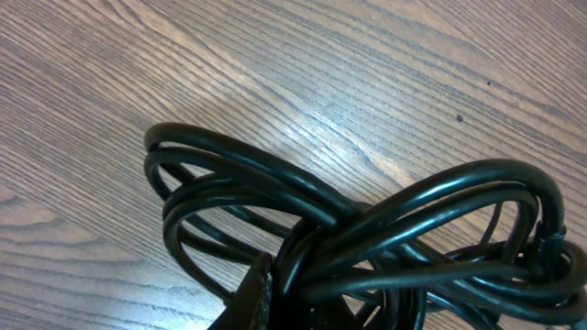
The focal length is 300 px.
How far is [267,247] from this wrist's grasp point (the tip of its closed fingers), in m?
0.142

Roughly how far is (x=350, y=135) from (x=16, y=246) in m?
0.255

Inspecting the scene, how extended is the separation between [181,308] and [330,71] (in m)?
0.215

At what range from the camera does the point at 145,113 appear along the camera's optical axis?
0.215 meters

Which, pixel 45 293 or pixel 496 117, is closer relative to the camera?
pixel 45 293

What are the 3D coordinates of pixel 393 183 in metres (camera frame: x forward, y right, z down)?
(0.244, 0.081, 0.015)

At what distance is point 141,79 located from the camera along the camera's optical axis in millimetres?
213

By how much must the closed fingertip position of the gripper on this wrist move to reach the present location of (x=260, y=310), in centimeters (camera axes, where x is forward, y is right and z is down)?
(-3.4, -0.6, -0.4)

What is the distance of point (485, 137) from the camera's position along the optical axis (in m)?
0.254

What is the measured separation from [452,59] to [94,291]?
1.093ft

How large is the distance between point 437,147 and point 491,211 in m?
0.077

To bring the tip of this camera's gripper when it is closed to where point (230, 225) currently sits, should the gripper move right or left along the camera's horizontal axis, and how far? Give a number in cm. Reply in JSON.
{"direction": "left", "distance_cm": 4.8}

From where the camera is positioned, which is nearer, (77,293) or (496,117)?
(77,293)

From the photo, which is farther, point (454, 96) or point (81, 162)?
point (454, 96)

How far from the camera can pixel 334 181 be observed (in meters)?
0.237

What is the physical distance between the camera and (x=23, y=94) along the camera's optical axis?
0.668 feet

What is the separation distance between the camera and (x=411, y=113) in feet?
0.798

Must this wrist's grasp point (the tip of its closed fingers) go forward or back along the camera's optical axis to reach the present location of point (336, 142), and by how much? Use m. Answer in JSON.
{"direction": "forward", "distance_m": 0.140}

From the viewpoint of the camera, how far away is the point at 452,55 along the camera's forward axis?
0.246 m

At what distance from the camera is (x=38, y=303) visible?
211mm

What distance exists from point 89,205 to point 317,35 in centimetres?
21.1

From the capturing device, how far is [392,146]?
0.242 m

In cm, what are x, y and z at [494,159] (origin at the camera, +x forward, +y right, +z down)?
(25.6, 17.3, -0.5)

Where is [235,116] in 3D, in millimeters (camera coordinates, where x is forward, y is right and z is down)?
(224, -44, -36)

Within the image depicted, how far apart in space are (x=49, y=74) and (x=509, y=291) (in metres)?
0.279
